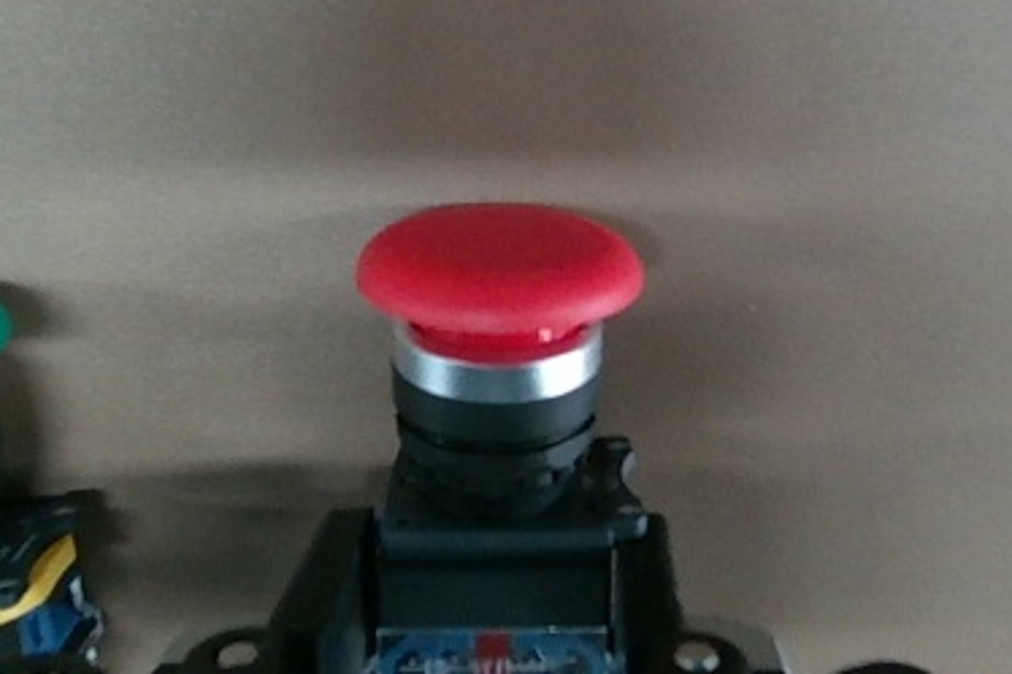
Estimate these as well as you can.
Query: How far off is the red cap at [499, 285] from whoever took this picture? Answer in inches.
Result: about 5.3 in
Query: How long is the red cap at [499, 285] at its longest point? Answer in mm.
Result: about 38 mm
